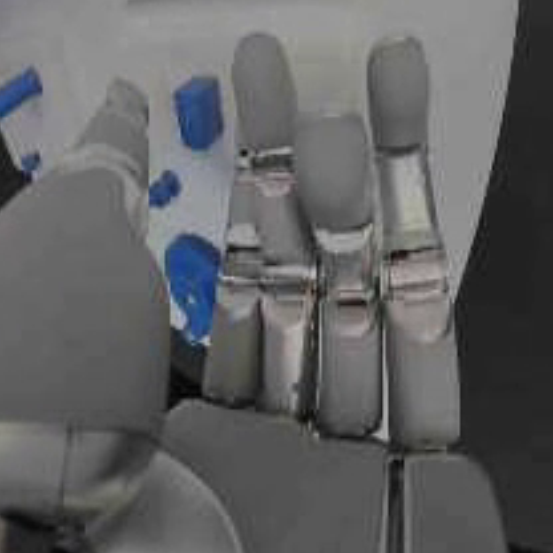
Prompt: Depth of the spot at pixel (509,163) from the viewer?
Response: About 12.0 cm.

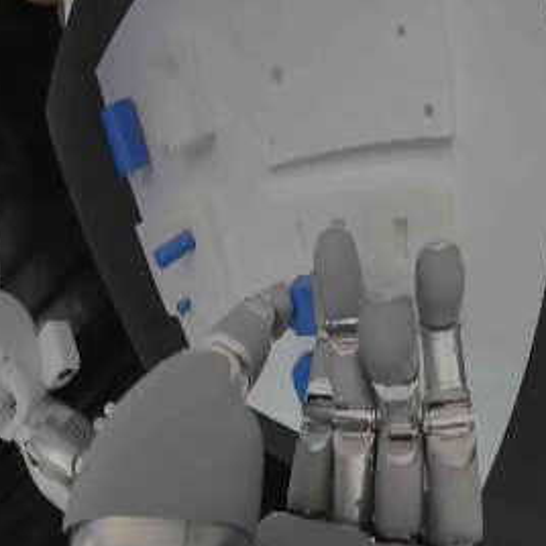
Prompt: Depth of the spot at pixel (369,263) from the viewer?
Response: About 16.1 cm.

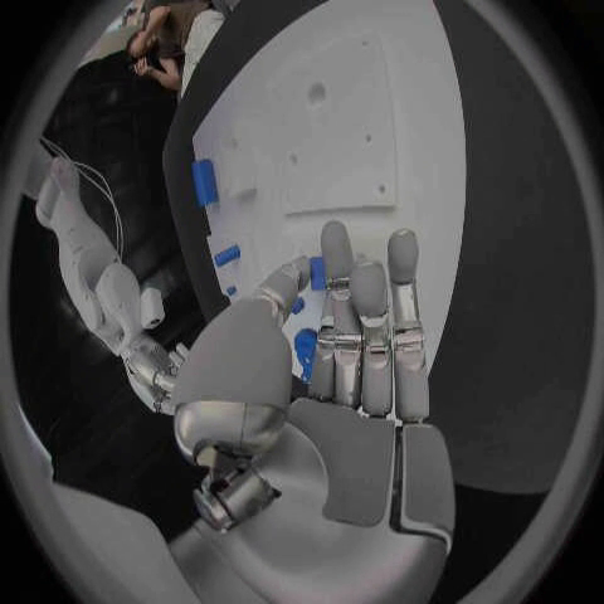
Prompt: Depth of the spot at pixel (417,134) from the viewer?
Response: About 8.3 cm.

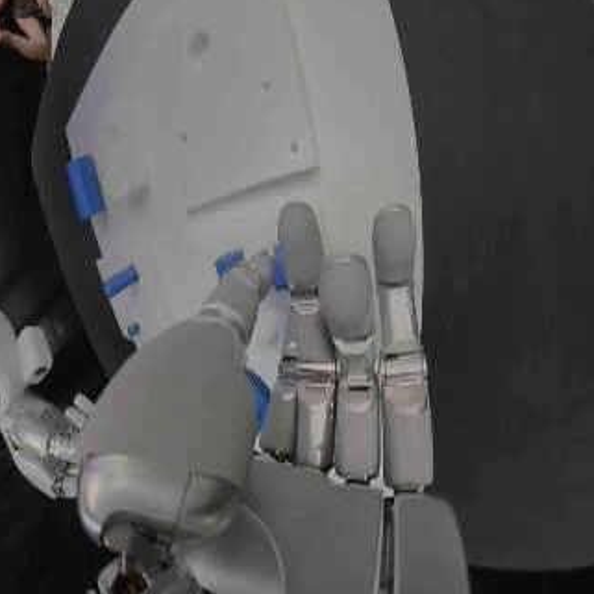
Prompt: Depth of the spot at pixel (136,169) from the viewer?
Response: About 17.8 cm.

